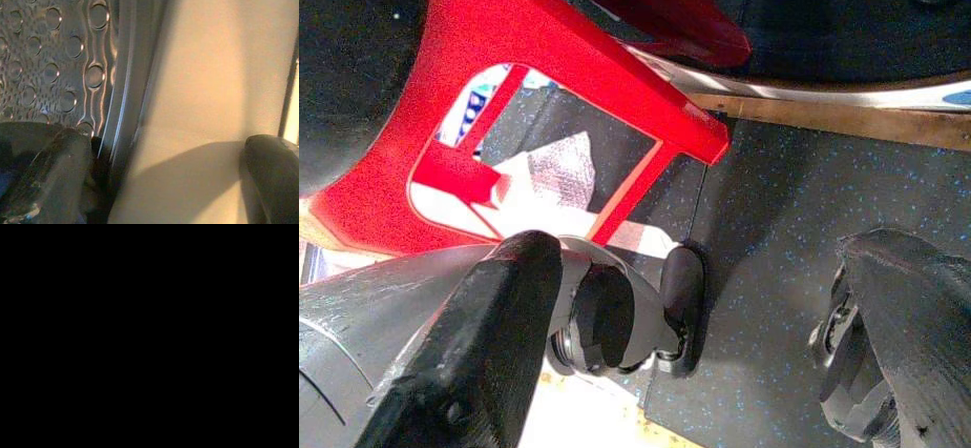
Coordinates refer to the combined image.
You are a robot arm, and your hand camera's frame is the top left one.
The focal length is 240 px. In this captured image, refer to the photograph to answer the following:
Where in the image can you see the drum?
(44, 57)

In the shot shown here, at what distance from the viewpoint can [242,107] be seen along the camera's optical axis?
0.334 feet

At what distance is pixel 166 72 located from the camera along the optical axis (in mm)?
119

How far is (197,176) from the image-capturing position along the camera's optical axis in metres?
0.11

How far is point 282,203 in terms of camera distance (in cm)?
7.0

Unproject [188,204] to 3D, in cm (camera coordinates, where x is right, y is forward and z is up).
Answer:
(1.8, 11.0, -4.3)

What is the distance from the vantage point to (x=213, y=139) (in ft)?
0.35

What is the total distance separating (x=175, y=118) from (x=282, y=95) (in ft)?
0.15

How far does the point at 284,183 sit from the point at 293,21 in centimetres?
6.2

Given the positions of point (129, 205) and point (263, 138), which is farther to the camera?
point (129, 205)

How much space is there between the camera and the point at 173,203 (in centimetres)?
11.4

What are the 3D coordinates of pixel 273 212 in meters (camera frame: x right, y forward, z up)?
(0.040, 0.075, -0.032)

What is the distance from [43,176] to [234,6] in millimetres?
100

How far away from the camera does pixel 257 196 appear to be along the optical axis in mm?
100

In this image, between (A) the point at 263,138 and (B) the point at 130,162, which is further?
(B) the point at 130,162

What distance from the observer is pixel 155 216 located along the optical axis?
118 mm

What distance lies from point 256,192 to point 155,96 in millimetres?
64

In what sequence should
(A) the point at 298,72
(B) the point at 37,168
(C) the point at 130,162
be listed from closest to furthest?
(B) the point at 37,168 < (A) the point at 298,72 < (C) the point at 130,162
